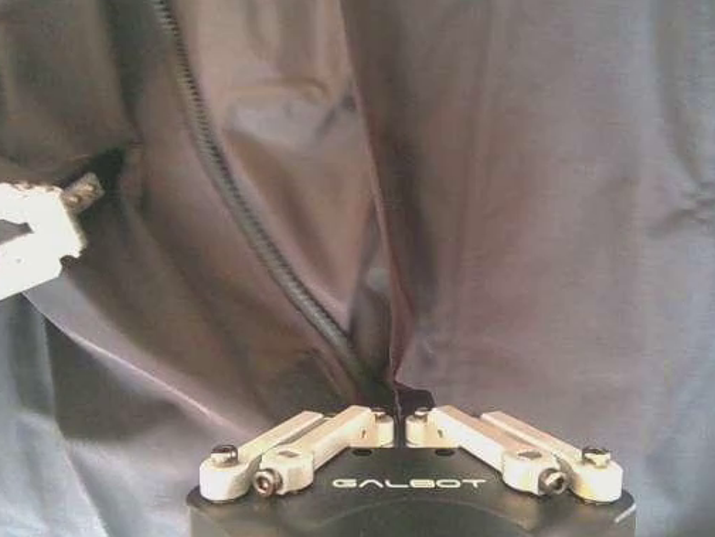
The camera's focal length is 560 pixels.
Prompt: What's the range from the camera to pixel (659, 84) in centimetres? Round it. Answer in a sentence.
Response: Seen from the camera, pixel (659, 84) lies at a depth of 20 cm.

Prompt: What's the camera's distance to pixel (266, 60) in centimetres? Round it. Answer in a sentence.
Response: The camera is separated from pixel (266, 60) by 23 cm.

Prompt: Can you estimate how far pixel (34, 237) is from pixel (266, 60) in centimetres? Round it. Answer in a sentence.
Response: distance from pixel (266, 60) to pixel (34, 237) is roughly 11 cm

Prompt: Distance of pixel (668, 91) from the lens in centimetres? Round it. Answer in a sentence.
Response: Pixel (668, 91) appears at a camera distance of 20 cm.

